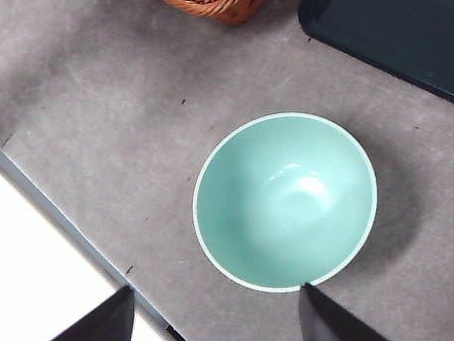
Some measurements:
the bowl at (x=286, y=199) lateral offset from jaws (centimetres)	right: 5.4
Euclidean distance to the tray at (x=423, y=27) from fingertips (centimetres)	30.6
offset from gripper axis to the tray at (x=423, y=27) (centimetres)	right: 15.7, then up: 6.7
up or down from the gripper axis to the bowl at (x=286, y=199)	down
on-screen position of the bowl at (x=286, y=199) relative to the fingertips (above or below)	above
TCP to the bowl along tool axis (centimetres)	20.7
